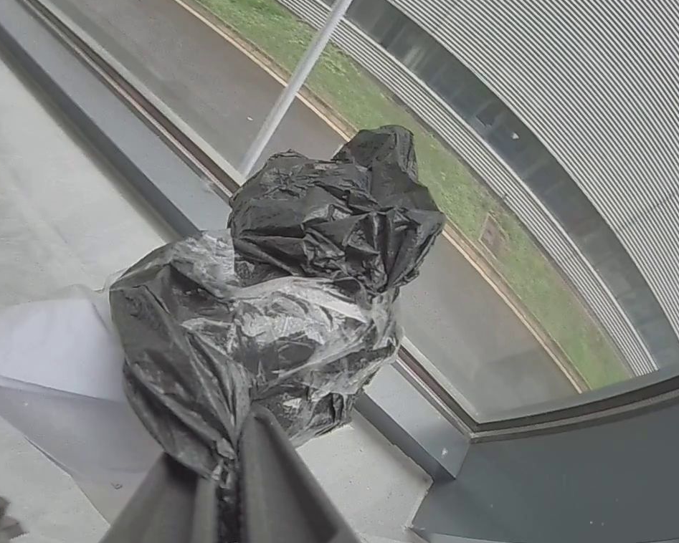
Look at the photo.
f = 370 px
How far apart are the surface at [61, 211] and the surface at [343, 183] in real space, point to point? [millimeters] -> 416mm
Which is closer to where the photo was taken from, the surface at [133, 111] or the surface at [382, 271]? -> the surface at [382, 271]
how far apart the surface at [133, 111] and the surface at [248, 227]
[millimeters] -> 455mm
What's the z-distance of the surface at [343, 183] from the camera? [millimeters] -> 109mm
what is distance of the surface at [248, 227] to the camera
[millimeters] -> 99mm
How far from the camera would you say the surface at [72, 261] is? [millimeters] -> 350mm
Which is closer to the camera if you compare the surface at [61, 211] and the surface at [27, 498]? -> the surface at [27, 498]
